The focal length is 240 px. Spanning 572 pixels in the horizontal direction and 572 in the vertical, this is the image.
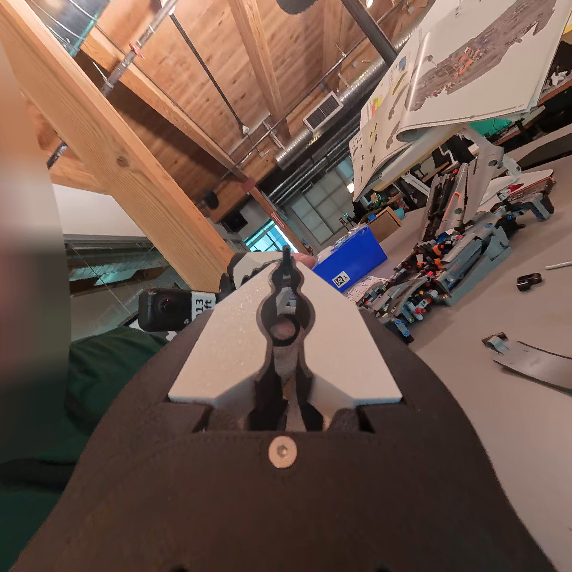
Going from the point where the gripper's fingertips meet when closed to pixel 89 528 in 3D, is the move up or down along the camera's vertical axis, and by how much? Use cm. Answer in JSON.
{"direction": "down", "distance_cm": 5.5}

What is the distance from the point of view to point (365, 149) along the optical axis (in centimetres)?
66.3

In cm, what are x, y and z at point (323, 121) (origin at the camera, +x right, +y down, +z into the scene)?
(70.0, -303.2, 442.1)

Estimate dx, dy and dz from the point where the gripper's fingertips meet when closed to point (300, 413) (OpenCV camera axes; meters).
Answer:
(0.018, 0.176, 0.150)

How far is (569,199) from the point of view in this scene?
0.962ft

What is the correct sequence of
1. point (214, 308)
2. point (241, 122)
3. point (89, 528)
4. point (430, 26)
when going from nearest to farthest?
point (89, 528) → point (214, 308) → point (430, 26) → point (241, 122)

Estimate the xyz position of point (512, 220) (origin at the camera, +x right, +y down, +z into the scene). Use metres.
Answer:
(0.288, -0.084, 0.306)

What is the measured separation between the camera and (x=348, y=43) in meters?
4.13

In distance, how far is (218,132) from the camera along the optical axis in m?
4.01

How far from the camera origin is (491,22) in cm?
35.3

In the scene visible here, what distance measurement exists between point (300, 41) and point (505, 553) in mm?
5069

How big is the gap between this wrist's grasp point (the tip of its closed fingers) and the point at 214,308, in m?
0.07

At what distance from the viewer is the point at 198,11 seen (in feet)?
7.70

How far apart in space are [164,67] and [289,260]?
3644 mm

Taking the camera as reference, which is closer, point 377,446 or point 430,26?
point 377,446

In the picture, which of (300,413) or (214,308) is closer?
(214,308)

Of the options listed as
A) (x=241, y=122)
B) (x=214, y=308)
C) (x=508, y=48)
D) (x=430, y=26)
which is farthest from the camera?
(x=241, y=122)

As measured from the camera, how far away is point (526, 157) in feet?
1.77

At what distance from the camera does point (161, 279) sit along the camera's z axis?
4.41 metres

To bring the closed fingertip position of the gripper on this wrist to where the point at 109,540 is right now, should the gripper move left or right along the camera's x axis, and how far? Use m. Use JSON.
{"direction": "left", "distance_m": 0.029}

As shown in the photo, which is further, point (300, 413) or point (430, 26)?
point (430, 26)

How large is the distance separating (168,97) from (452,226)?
12.216 ft

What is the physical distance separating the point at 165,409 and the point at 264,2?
4.25 meters

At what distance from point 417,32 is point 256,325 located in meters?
0.77

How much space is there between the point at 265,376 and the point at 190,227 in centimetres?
90.2

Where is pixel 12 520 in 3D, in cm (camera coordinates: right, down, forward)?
(-23.6, 20.2, 20.6)

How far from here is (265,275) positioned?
11.6 cm
